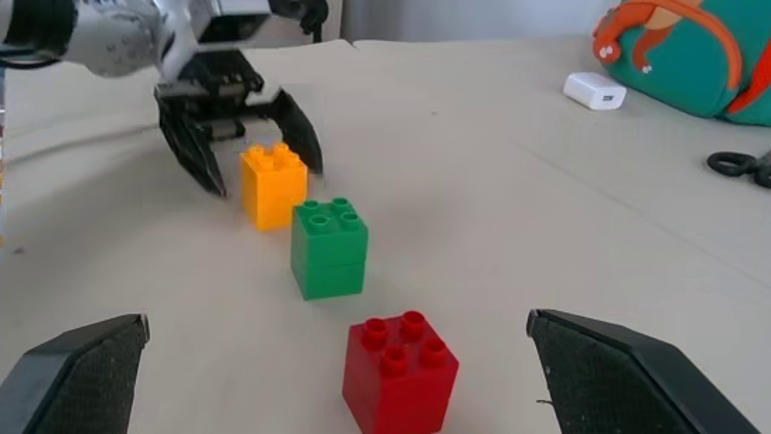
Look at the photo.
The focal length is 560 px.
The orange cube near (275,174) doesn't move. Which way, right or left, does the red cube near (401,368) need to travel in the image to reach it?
left
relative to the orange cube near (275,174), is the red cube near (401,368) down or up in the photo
down
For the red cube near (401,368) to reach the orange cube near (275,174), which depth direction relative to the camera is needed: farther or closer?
farther
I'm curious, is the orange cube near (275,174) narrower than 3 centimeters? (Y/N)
N
